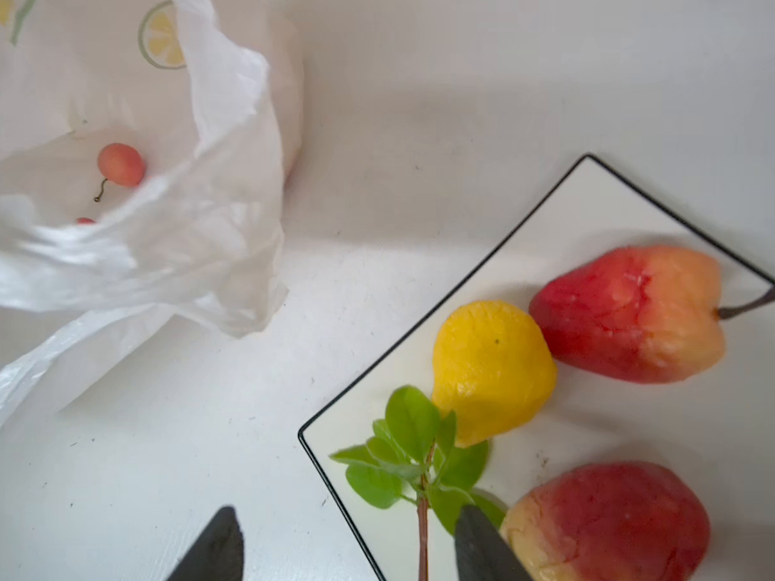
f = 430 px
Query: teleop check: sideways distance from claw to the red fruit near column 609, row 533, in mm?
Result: right: 94 millimetres
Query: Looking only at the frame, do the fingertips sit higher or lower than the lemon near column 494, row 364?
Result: lower
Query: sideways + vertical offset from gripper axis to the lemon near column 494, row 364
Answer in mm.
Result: right: 63 millimetres; down: 21 millimetres
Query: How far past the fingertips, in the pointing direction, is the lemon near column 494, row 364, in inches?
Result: ~3.3 inches
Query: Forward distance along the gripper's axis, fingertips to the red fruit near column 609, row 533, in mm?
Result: ~37 millimetres
